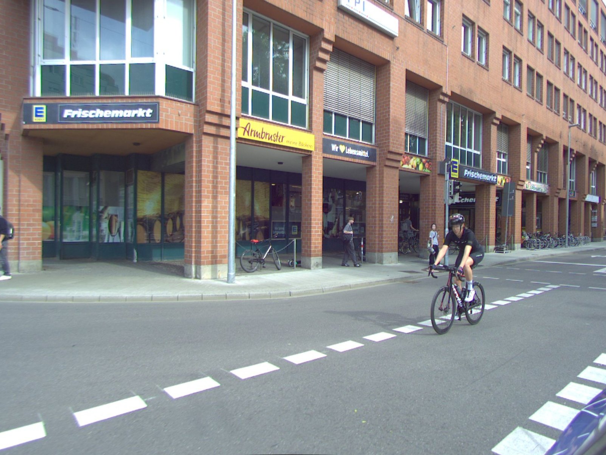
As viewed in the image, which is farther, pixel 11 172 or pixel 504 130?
pixel 504 130

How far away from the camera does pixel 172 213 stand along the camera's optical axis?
13.2 m

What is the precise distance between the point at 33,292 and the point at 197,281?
335 centimetres

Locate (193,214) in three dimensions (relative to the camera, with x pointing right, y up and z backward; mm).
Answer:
(-2807, 320, -9552)

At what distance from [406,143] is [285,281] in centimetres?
943

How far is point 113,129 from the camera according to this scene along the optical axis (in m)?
9.11

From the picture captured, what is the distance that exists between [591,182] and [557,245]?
1449cm

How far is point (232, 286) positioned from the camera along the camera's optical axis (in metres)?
8.82

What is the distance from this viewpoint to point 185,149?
994cm

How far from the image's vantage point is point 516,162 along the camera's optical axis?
76.1 feet

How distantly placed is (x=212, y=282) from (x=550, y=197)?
2832 cm

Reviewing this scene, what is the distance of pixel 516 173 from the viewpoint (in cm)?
2317

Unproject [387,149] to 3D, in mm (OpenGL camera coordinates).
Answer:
(3188, 2822, -14315)

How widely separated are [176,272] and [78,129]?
14.2 feet

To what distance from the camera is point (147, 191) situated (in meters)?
12.6

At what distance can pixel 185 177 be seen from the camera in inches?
384

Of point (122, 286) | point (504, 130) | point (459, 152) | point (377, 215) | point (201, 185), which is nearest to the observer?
point (122, 286)

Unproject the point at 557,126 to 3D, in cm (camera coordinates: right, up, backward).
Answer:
(1789, 682, -2696)

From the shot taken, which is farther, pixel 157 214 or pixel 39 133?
pixel 157 214

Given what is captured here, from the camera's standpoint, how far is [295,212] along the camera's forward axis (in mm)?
17185

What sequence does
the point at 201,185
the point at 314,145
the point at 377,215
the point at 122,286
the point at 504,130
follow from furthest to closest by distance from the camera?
the point at 504,130, the point at 377,215, the point at 314,145, the point at 201,185, the point at 122,286

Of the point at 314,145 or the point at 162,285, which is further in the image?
the point at 314,145

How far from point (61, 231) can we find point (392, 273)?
36.3ft
